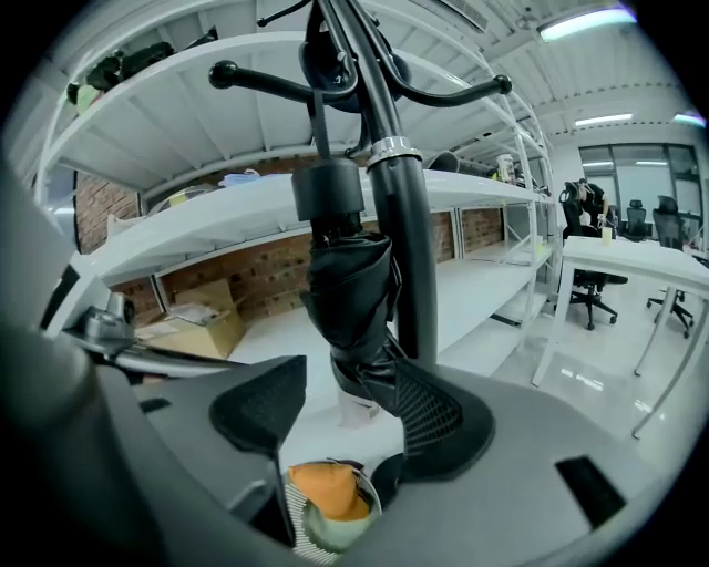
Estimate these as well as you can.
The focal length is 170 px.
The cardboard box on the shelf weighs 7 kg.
<question>How far from the camera would you say the point at (235, 331) is? Answer in a sentence.</question>
<answer>The point at (235, 331) is at a depth of 58.4cm.</answer>
<question>What's the camera depth reading for the black coat rack seen at (402, 222)? Answer in a sentence.</question>
<answer>The estimated depth of the black coat rack seen at (402, 222) from the camera is 13.3cm.</answer>
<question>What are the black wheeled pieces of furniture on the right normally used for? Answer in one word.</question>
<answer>Sitting</answer>
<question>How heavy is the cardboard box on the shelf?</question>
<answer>The cardboard box weighs 7 kg.</answer>
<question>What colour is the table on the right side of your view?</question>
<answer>The table is white.</answer>
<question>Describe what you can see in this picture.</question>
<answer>A folded black umbrella hangs from a black coat stand in front of your gripper, with white metal shelves behind it and a white table and black office chairs to the right.</answer>
